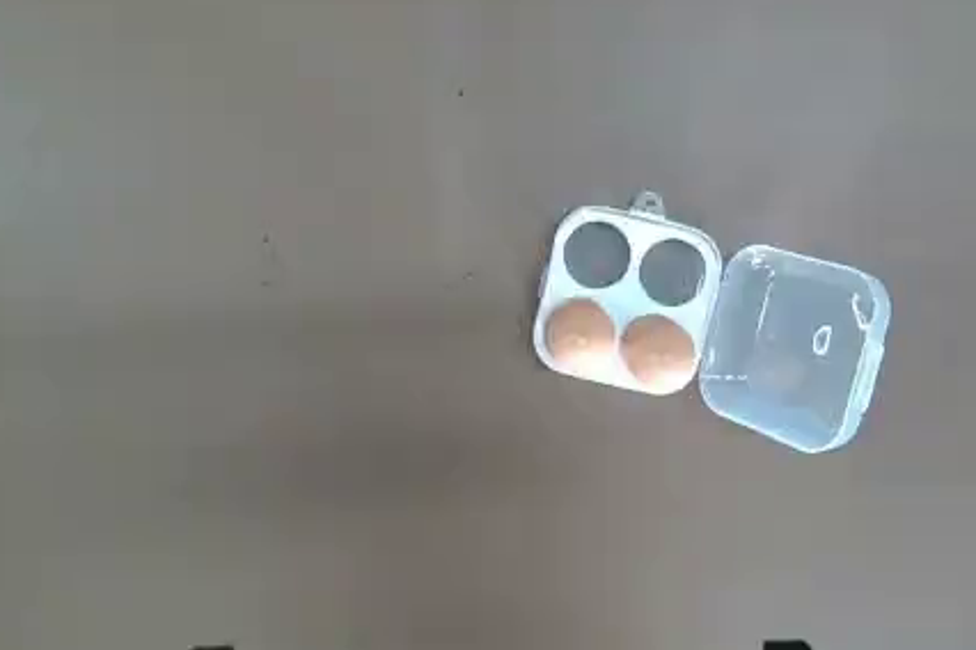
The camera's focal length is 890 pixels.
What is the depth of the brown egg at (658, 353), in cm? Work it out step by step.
Real size ≈ 4.8 cm
Edges: (630, 325), (686, 381)
Size in the image = sqrt((686 - 630)^2 + (381 - 325)^2) = 79 px
Depth = focal length * real size / size in the image = 890 * 4.8 / 79 = 54.1 cm
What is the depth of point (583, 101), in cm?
55.2
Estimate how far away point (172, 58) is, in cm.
55.9
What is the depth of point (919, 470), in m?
0.57
